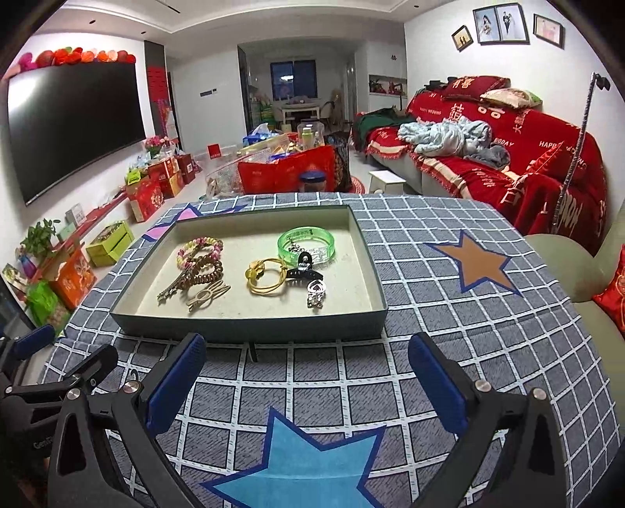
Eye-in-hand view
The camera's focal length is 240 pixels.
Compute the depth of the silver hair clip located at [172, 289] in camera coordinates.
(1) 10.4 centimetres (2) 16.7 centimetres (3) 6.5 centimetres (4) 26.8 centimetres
4
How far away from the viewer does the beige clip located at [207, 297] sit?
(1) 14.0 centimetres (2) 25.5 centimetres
2
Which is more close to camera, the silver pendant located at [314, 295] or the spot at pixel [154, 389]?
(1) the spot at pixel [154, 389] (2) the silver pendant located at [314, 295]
1
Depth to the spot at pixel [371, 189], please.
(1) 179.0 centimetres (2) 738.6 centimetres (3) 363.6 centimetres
1
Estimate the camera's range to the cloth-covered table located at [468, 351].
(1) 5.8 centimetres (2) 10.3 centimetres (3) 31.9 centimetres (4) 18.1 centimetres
4
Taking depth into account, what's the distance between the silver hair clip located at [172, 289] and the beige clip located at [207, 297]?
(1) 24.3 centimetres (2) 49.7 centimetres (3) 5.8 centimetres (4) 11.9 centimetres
3
